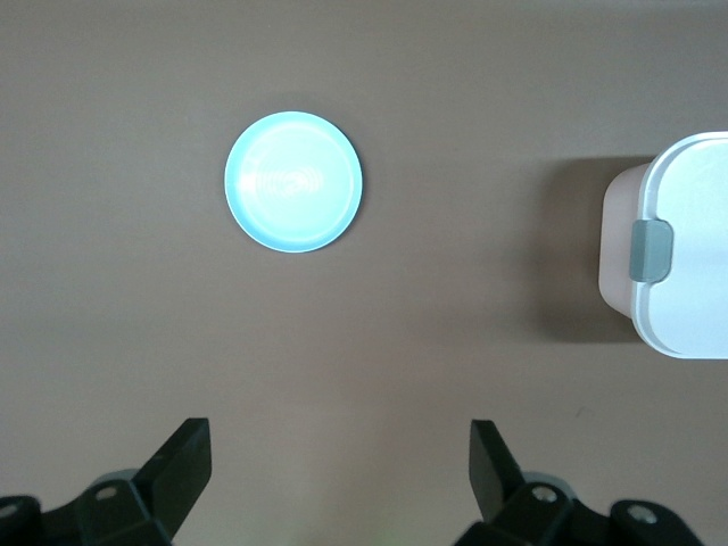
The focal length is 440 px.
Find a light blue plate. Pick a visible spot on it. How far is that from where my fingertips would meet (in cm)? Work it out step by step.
Where the fingertips would meet: at (339, 444), depth ≈ 16.4 cm
Light blue plate: at (291, 170), depth ≈ 59.7 cm
Ahead = object depth - fingertip depth = 59.7 - 16.4 = 43.3 cm
Right of the fingertips ≈ -9.2 cm
Down from the fingertips ≈ -20.8 cm
Total distance = √(ahead² + right² + down²) = √(43.3² + (-9.2)² + (-20.8)²) = 48.9 cm
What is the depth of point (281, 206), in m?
0.605
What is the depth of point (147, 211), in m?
0.620
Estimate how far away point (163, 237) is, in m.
0.625
